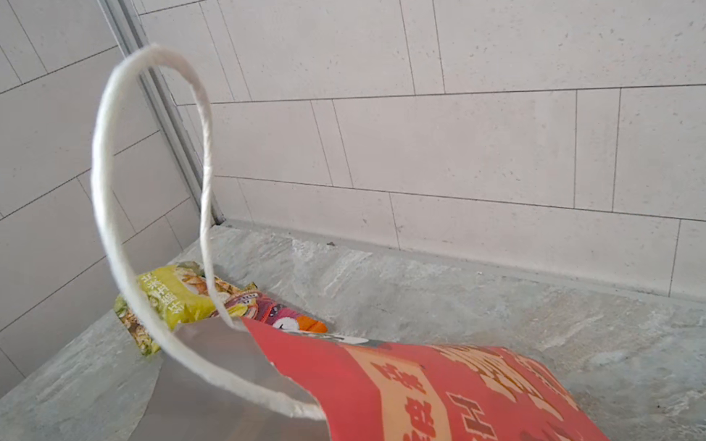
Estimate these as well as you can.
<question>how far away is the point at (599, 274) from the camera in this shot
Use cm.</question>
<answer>54.7 centimetres.</answer>
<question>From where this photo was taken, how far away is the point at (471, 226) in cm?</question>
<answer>61.9 centimetres.</answer>
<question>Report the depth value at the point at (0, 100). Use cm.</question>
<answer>68.3 centimetres.</answer>
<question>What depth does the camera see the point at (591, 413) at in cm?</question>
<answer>40.5 centimetres.</answer>
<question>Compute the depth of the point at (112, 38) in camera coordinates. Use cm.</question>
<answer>79.2 centimetres.</answer>
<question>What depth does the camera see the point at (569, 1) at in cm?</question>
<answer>44.0 centimetres.</answer>
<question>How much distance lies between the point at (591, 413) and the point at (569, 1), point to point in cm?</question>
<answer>33.5 centimetres.</answer>
